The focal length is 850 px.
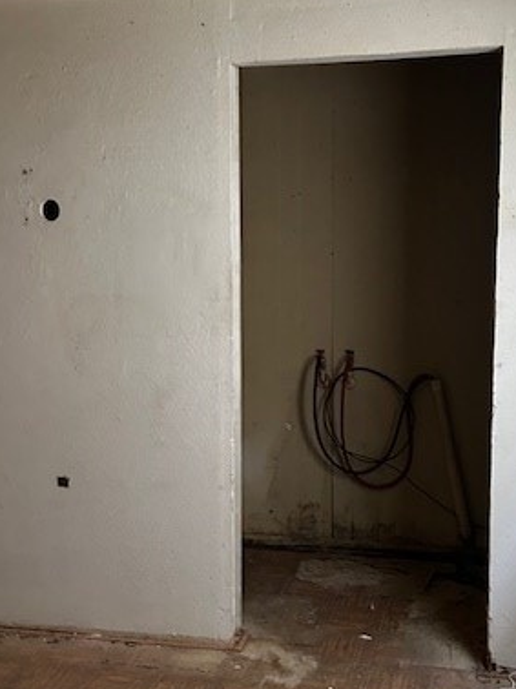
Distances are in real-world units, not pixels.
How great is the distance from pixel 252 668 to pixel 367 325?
1826 mm

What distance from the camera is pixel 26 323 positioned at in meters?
3.47

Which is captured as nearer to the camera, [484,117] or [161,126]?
[161,126]

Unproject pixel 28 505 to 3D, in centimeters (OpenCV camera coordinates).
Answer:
(-93, 66, 352)

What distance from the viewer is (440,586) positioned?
3.87 meters

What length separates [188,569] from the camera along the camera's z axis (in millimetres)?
3366

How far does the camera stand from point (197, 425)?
10.9 ft

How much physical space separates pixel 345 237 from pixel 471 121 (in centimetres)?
82

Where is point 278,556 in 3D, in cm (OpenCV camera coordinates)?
(10, 109, 436)

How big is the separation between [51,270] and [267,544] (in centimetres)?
194

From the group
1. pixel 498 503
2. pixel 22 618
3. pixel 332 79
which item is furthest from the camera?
pixel 332 79

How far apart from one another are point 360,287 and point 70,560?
6.23 feet

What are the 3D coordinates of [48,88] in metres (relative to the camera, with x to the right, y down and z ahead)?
(-0.80, -0.98, 3.35)

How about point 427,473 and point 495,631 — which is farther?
point 427,473

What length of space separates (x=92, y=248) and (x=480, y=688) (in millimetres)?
2175

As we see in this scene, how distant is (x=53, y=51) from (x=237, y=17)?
0.74 m

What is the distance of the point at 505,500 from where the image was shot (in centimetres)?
301

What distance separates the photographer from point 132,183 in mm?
3296

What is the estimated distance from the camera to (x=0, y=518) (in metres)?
3.56

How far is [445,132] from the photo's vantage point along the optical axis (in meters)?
4.10

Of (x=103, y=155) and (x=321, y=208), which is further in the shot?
(x=321, y=208)

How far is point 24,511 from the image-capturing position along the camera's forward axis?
3.52m

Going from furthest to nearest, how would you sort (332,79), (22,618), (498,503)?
(332,79)
(22,618)
(498,503)
